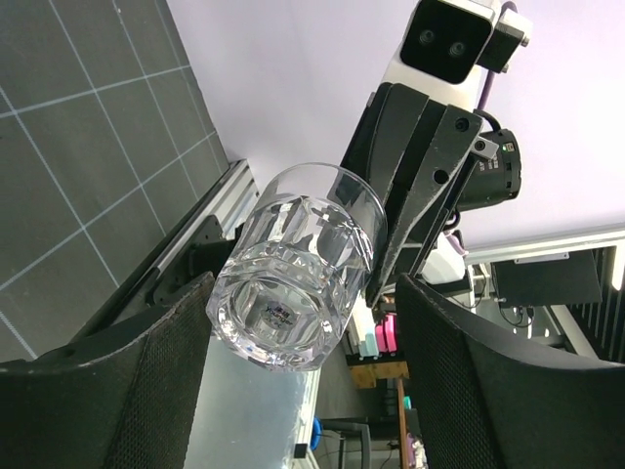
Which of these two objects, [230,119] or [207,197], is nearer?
[207,197]

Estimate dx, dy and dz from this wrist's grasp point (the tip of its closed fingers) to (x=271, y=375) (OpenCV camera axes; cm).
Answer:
(-7.4, 24.1, 56.4)

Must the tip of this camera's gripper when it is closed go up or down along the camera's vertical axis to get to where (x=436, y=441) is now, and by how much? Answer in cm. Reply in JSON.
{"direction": "down", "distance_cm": 3.8}

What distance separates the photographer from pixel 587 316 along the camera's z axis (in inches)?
157.70

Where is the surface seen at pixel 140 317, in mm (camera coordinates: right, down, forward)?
(-46, 21, 101)

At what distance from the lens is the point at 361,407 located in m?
4.982

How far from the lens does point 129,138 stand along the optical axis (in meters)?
0.439

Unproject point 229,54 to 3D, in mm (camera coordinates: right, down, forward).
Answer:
(-140, -306, 639)

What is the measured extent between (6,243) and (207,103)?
0.463 meters

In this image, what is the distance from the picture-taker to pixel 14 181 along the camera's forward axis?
0.298m

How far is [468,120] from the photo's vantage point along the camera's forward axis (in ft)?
0.665

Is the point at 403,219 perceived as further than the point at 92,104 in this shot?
No

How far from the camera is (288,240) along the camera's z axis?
13.0 centimetres

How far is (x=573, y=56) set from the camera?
22.94 inches

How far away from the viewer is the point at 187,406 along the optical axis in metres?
0.115

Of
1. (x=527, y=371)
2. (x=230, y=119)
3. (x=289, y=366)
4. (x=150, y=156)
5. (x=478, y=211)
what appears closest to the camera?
(x=527, y=371)

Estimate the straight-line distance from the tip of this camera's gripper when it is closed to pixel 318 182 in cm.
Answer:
4.0

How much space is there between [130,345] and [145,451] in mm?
26

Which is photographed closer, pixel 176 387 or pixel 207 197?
pixel 176 387

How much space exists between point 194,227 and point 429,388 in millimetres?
474

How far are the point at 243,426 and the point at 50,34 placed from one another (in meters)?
0.546

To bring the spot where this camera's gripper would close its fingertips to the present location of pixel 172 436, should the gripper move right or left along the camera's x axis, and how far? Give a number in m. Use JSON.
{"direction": "left", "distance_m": 0.035}

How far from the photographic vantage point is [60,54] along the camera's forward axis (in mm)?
361

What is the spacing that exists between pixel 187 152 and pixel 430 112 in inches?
16.79

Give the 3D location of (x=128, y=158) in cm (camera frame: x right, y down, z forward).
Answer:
(-21.0, -8.8, 43.2)

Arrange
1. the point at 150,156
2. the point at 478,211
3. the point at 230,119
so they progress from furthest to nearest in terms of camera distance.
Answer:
the point at 478,211, the point at 230,119, the point at 150,156

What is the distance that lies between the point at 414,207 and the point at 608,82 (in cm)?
63.2
